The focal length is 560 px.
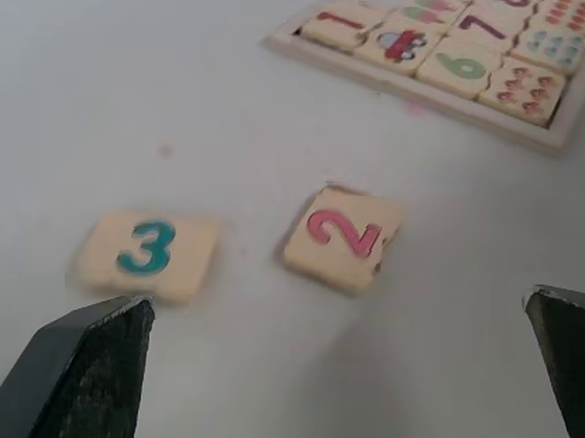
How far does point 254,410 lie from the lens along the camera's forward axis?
0.419 ft

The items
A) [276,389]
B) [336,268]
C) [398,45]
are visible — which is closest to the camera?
[276,389]

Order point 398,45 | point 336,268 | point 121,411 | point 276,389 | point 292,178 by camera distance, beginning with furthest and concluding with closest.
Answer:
point 398,45 → point 292,178 → point 336,268 → point 276,389 → point 121,411

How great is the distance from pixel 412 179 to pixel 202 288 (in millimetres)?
81

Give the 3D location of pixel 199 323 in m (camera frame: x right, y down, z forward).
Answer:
(-0.024, 0.027, 0.143)

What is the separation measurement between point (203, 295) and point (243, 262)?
15 millimetres

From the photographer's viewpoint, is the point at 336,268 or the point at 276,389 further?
the point at 336,268

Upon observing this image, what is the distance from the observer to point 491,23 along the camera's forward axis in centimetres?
25.4

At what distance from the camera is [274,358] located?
138 millimetres

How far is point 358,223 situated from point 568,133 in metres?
0.100

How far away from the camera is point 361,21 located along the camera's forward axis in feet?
0.805

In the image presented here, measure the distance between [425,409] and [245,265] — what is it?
0.062m

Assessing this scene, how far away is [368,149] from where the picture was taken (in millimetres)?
196

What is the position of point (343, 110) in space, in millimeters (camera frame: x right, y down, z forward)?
(19, -40, 210)

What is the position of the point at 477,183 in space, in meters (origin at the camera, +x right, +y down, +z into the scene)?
(0.062, -0.012, 0.188)

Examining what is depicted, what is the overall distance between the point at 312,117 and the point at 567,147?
0.095m

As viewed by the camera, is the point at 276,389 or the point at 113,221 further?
the point at 113,221

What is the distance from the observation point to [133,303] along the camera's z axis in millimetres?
91

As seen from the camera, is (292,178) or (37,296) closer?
(37,296)

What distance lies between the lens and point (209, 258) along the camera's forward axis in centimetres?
15.3

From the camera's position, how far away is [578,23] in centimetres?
26.3

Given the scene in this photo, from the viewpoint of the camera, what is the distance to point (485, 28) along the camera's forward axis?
0.251m

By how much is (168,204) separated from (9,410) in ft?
0.373
